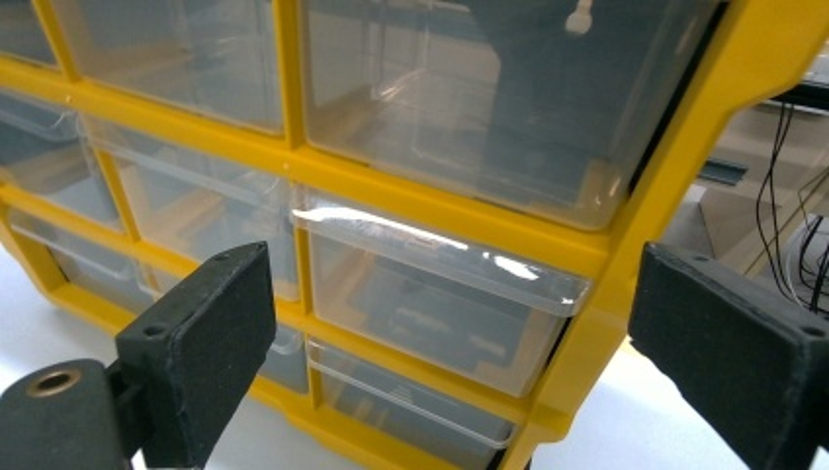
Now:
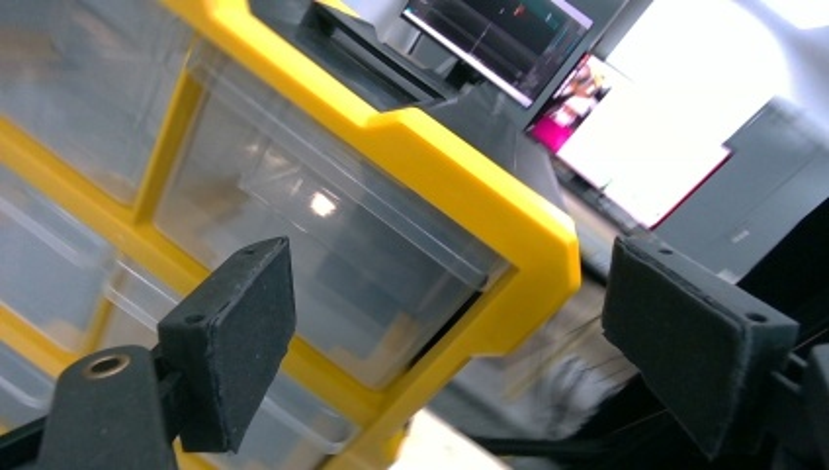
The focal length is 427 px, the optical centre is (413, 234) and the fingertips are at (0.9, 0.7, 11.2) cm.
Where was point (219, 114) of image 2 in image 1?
[323, 7]
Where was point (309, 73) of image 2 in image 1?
out of view
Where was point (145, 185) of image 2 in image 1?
[286, 110]
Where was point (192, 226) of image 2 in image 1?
[346, 136]
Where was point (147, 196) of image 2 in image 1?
[292, 120]
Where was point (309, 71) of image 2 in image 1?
out of view
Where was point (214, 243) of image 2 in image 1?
[374, 148]
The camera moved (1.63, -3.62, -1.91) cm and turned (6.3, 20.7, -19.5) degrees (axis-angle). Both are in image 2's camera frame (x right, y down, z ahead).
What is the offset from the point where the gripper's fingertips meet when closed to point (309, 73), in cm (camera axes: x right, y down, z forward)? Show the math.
Same point in image 1: out of view, so can't triangulate
Depth: about 12.4 cm
Right of the camera = (x - centre x) * depth / focal length = (309 - 413) * 12.4 / 427 = -3.0 cm
Down from the camera = (y - centre y) * depth / focal length = (73 - 234) * 12.4 / 427 = -4.7 cm
From the fingertips = (right, down, depth) - fingertips = (-3.0, -4.7, 12.4) - (0.9, 0.7, 11.2) = (-3.9, -5.4, 1.2) cm
Would closing now pinch that exact spot? no
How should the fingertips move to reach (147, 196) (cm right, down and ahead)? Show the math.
Same point in image 1: (292, 120)
Lens distortion: small
Without the rotation = (292, 120) rotated by (-6.3, -20.7, 19.5) degrees = (155, 87)
Shift in y = 87 - 196 = -109 px
Pixels from centre = 87 - 234 = -147 px
Depth = (focal length * move down - pixels from centre * move ahead) / shift = (427 * (-3.62) - (-147) * (-1.91)) / (-109) = (-1545.74 - 280.77) / (-109) = -1826.51 / (-109) = 16.8 cm
Right of the camera = (x - centre x) * depth / focal length = (147 - 413) * 16.8 / 427 = -10.5 cm
Down from the camera = (y - centre y) * depth / focal length = (196 - 234) * 16.8 / 427 = -1.5 cm
From the fingertips = (right, down, depth) - fingertips = (-10.5, -1.5, 16.8) - (0.9, 0.7, 11.2) = (-11.4, -2.2, 5.6) cm
Would closing now pinch that exact spot? no
